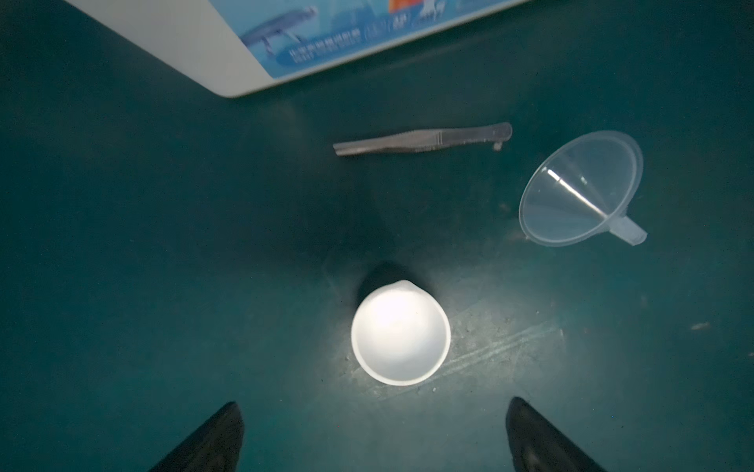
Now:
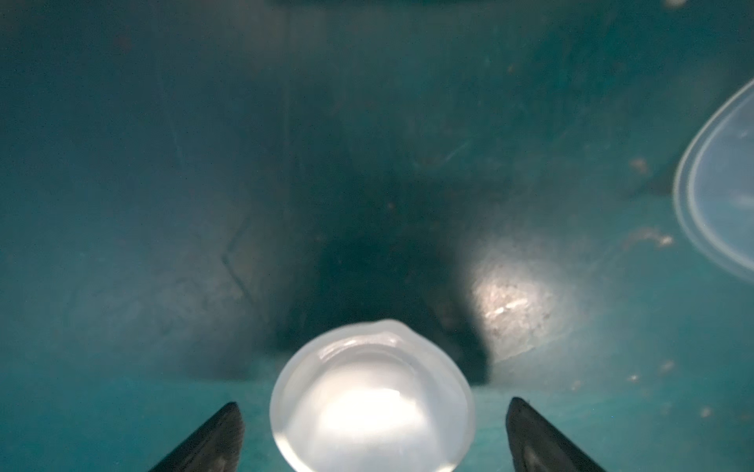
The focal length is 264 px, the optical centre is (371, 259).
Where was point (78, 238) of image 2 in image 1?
[253, 260]
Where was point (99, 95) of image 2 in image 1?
[275, 197]
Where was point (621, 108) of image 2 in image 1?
[487, 180]
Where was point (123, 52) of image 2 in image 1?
[287, 181]
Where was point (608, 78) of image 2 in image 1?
[478, 170]
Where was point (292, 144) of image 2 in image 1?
[353, 208]
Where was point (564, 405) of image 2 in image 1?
[505, 329]
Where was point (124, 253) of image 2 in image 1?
[273, 265]
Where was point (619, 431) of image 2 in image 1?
[541, 343]
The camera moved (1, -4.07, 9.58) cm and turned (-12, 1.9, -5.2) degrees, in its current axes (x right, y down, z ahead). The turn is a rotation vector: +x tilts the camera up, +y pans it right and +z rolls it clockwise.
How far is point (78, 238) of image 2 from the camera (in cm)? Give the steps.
Same point in image 1: (253, 260)
Lens distortion: small
Corrected for the turn = (253, 260) rotated by (12, -1.9, 5.2) degrees = (242, 192)
Disparity in x = 242 − 78 = 164 px
Pixels from centre = 242 − 371 = -129 px
Depth = (focal length × move right − pixels from centre × move ahead) ÷ disparity = (264 × 1 − (-129) × 9.58) ÷ 164 = (264 − (-1235.82)) ÷ 164 = 1499.82 ÷ 164 = 9.1 cm
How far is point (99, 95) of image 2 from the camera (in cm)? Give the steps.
Same point in image 1: (275, 197)
Lens distortion: small, but non-square pixels can throw off triangulation
Estimated depth ≈ 7.7 cm
